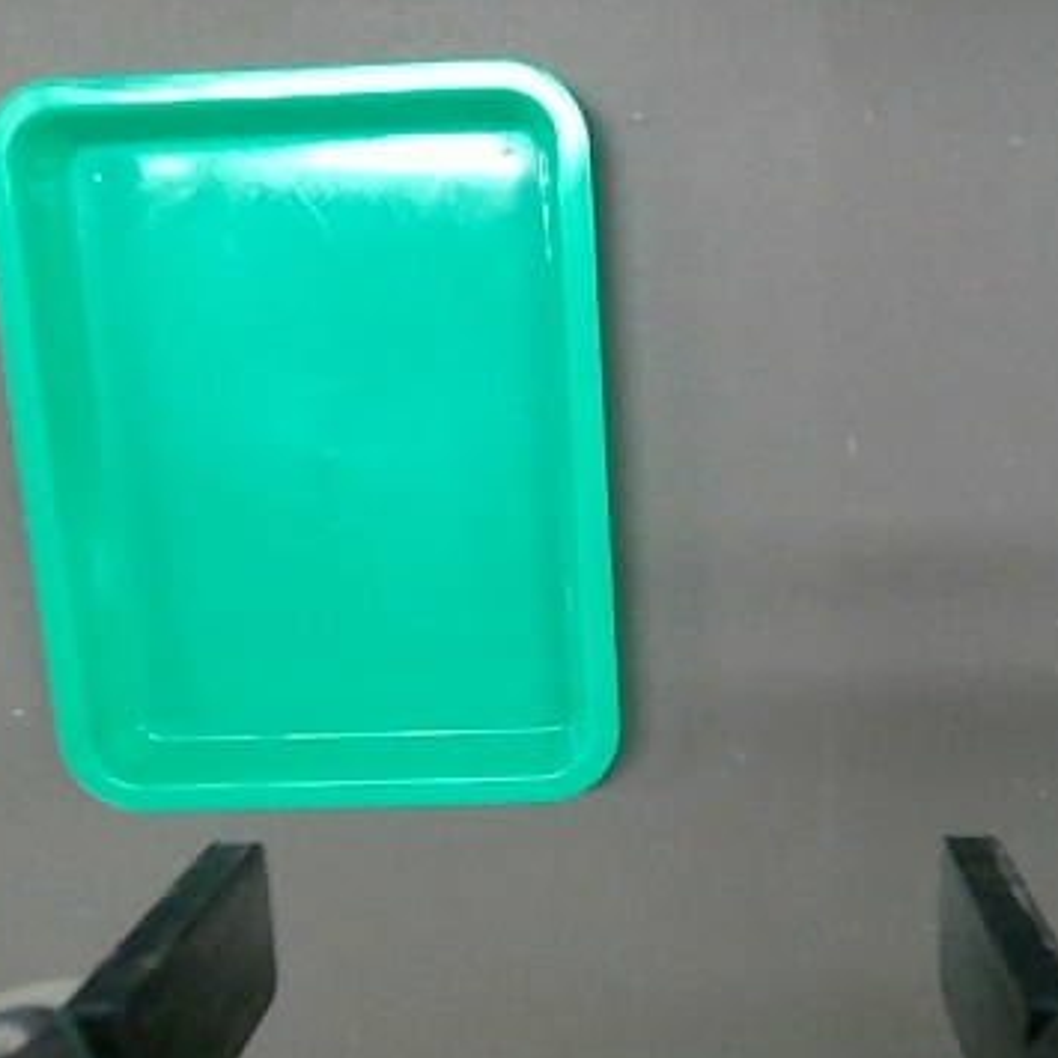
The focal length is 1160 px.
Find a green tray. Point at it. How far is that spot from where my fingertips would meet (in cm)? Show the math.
Where the fingertips would meet: pixel (610, 917), depth ~ 16.4 cm
Green tray: pixel (299, 302), depth ~ 52.7 cm
Ahead = object depth - fingertip depth = 52.7 - 16.4 = 36.3 cm
Right of the fingertips ~ -16.5 cm
Down from the fingertips ~ -14.4 cm
Distance = sqrt(ahead**2 + right**2 + down**2) = sqrt(36.3**2 + (-16.5)**2 + (-14.4)**2) = 42.4 cm
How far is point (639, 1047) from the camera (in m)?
0.590
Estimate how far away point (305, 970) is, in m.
0.587
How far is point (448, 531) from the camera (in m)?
0.544
